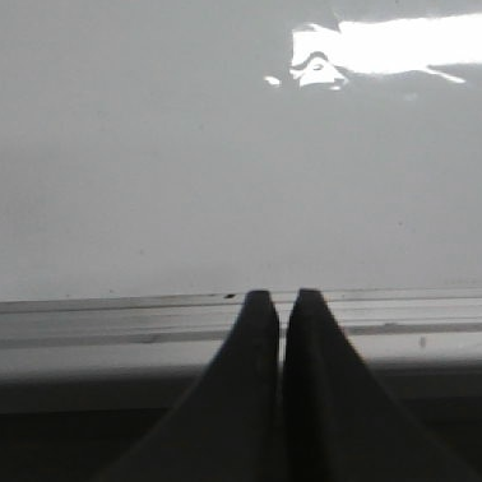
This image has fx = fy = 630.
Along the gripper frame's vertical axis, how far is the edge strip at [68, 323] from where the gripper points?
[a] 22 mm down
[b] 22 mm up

[a] 22 mm down

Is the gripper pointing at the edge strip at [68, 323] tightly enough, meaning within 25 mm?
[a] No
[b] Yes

[a] No

